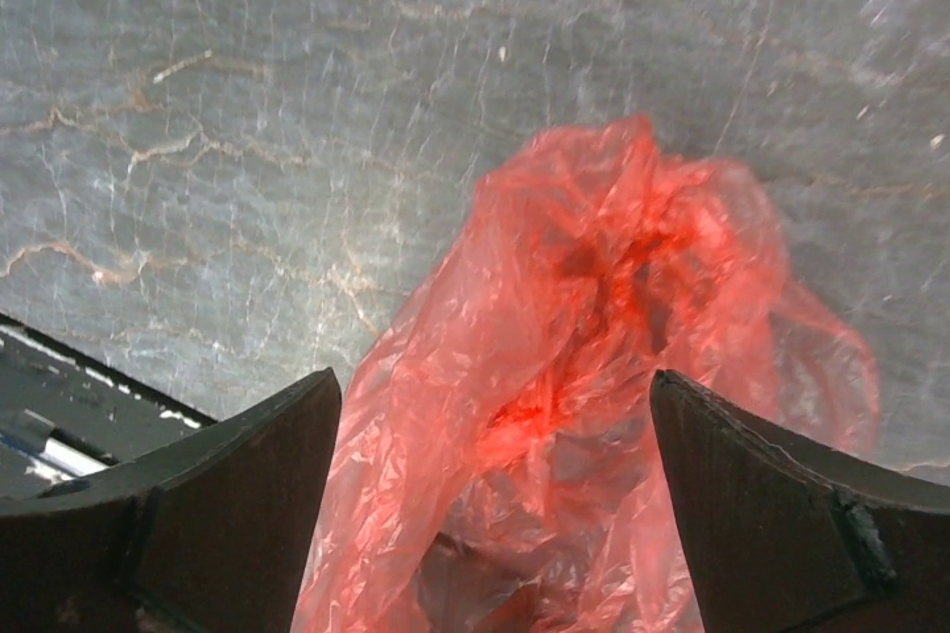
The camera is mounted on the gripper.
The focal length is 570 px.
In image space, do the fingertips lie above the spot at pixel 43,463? yes
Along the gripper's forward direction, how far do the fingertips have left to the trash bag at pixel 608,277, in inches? 2.3
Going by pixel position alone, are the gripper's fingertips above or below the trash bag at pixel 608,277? below
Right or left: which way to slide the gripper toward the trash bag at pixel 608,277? right
